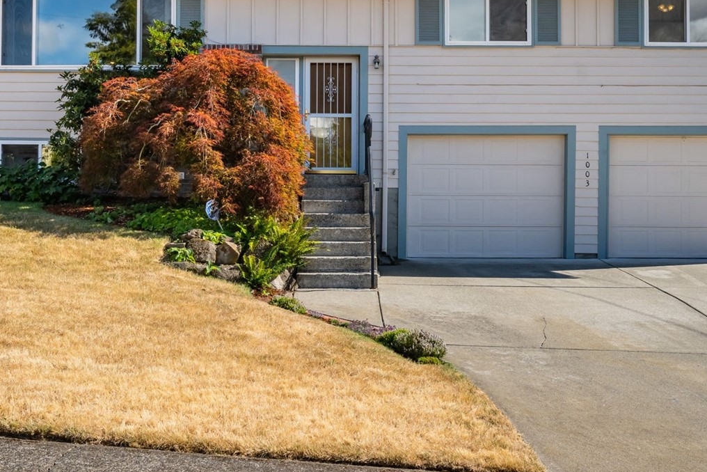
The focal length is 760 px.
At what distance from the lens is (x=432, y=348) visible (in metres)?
6.67

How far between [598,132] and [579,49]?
1.45m

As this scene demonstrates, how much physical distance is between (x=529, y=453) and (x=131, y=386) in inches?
108

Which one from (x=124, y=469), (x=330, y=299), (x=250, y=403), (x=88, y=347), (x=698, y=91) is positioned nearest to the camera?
(x=124, y=469)

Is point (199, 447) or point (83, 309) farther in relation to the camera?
point (83, 309)

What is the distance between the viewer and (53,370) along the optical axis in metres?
5.64

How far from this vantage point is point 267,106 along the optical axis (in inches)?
404

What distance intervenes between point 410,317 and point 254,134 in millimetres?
3439

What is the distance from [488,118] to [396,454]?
29.8 ft

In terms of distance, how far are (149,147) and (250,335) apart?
4.00 meters

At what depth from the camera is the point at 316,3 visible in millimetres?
12764

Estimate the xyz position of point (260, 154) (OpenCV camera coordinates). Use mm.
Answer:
(-1208, -1056, 9897)

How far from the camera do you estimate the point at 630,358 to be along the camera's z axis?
23.0ft

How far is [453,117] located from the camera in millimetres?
12725

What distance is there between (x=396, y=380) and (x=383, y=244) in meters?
6.72

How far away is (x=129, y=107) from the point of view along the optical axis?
10218 mm

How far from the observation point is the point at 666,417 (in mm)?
5459

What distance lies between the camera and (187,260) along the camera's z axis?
353 inches

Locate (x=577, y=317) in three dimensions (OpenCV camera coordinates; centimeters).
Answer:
(247, 90, 846)

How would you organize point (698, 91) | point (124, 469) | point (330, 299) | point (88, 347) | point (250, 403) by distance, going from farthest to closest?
point (698, 91)
point (330, 299)
point (88, 347)
point (250, 403)
point (124, 469)

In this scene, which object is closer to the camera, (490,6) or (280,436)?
(280,436)

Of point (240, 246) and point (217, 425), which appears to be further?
point (240, 246)

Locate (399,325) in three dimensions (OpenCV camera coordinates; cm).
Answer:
(47, 91, 786)
